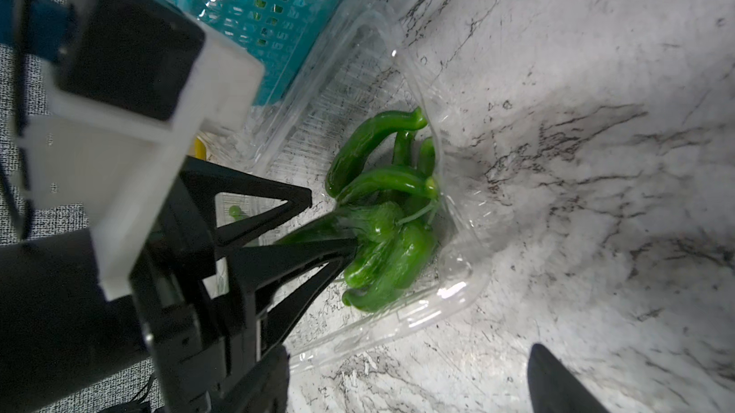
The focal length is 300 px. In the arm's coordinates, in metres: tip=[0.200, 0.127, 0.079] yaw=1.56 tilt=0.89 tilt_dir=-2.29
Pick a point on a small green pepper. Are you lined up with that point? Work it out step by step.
Small green pepper: pixel (394, 177)
Where the gripper would land, going straight down: (509, 313)
Offset right in the image: about -0.049 m
Offset up in the image: about 0.063 m
Image right, in the arm's axes = (cos(yaw), sin(yaw)) = (cos(1.56), sin(1.56)) = (0.011, 1.000)
Image up, in the arm's axes = (-sin(yaw), cos(yaw)) = (-1.000, 0.011)
Move = offset right * image right + offset up * image up = -0.049 * (0.011, 1.000) + 0.063 * (-1.000, 0.011) = (-0.064, -0.048) m
New position = tip + move = (0.200, 0.127) + (-0.064, -0.048) = (0.136, 0.079) m
Distance to move = sqrt((-0.064)^2 + (-0.048)^2) = 0.080 m
Lined up (within 0.02 m)? 0.080 >= 0.02, so no
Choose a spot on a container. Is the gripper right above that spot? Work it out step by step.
Container: pixel (367, 78)
Where the gripper would land, going straight down: (509, 313)
Offset right in the image: about -0.110 m
Offset up in the image: about 0.140 m
Image right, in the arm's axes = (cos(yaw), sin(yaw)) = (cos(1.56), sin(1.56)) = (0.011, 1.000)
Image up, in the arm's axes = (-sin(yaw), cos(yaw)) = (-1.000, 0.011)
Move = offset right * image right + offset up * image up = -0.110 * (0.011, 1.000) + 0.140 * (-1.000, 0.011) = (-0.141, -0.108) m
New position = tip + move = (0.200, 0.127) + (-0.141, -0.108) = (0.059, 0.019) m
Distance to move = sqrt((-0.141)^2 + (-0.108)^2) = 0.178 m
Lined up (within 0.02 m)? 0.178 >= 0.02, so no
